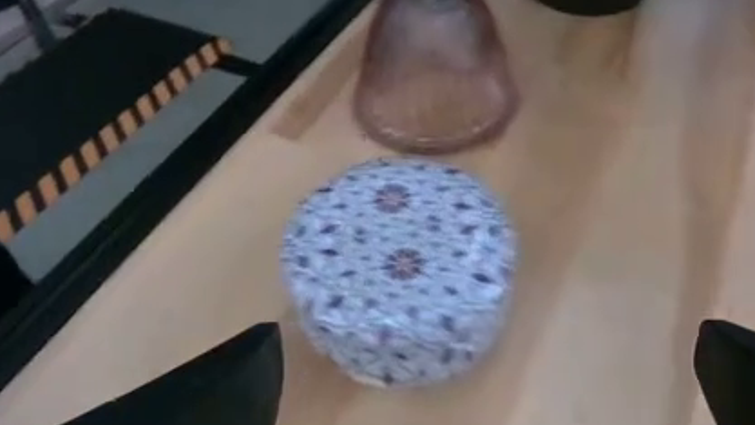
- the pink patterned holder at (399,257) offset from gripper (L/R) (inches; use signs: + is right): -0.9
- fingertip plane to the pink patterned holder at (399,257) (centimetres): 4.4
